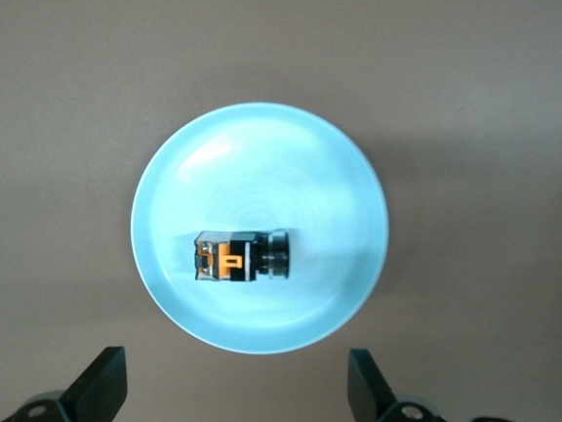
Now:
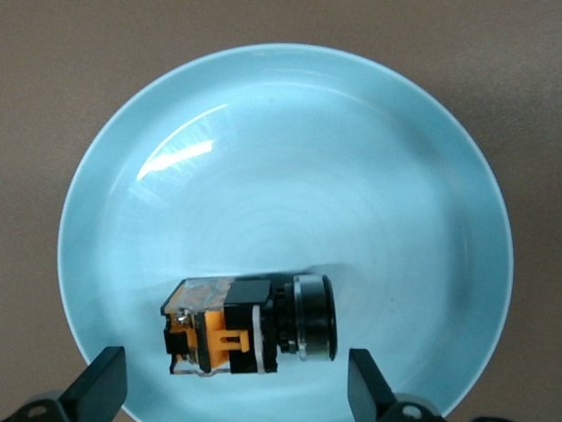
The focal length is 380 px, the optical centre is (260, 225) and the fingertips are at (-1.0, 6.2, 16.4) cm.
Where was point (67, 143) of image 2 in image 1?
[139, 143]
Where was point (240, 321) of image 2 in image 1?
[238, 250]
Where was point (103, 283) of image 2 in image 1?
[154, 230]
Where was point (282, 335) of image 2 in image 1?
[260, 261]
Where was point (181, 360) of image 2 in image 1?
[202, 272]
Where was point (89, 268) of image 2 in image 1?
[147, 219]
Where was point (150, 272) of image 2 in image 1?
[183, 225]
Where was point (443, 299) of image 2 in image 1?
[352, 254]
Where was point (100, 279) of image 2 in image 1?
[152, 228]
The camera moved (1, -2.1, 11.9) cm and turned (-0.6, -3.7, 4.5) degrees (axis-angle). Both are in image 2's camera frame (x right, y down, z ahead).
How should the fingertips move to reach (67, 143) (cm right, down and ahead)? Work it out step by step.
Match in image 1: (139, 143)
Lens distortion: small
Without the rotation = (139, 143) rotated by (0.6, 3.7, -4.5) degrees = (159, 149)
Disparity in x = 159 - 67 = 92 px
Pixels from centre = 159 - 260 = -101 px
Depth = (focal length × move right - pixels from centre × move ahead) / disparity = (380 × 1 - (-101) × 11.9) / 92 = (380 - (-1201.9)) / 92 = 1581.9 / 92 = 17.2 cm
Right of the camera = (x - centre x) × depth / focal length = (67 - 260) × 17.2 / 380 = -8.7 cm
Down from the camera = (y - centre y) × depth / focal length = (143 - 225) × 17.2 / 380 = -3.7 cm
Offset = (right, down, depth) - fingertips = (-8.7, -3.7, 17.2) - (-1.0, 6.2, 16.4) = (-7.7, -9.9, 0.8) cm
Would the fingertips close on that exact spot? no
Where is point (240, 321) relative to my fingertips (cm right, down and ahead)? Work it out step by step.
Match in image 1: (238, 250)
Lens distortion: small
Without the rotation = (238, 250) rotated by (0.6, 3.7, -4.5) degrees = (264, 247)
Disparity in y = 247 - 321 = -74 px
Pixels from centre = 247 - 225 = 22 px
Depth = (focal length × move down - pixels from centre × move ahead) / disparity = (380 × (-2.1) - 22 × 11.9) / (-74) = (-798 - 261.8) / (-74) = -1059.8 / (-74) = 14.3 cm
Right of the camera = (x - centre x) × depth / focal length = (240 - 260) × 14.3 / 380 = -0.8 cm
Down from the camera = (y - centre y) × depth / focal length = (321 - 225) × 14.3 / 380 = 3.6 cm
Offset = (right, down, depth) - fingertips = (-0.8, 3.6, 14.3) - (-1.0, 6.2, 16.4) = (0.2, -2.6, -2.1) cm
Would the fingertips close on that exact spot? no
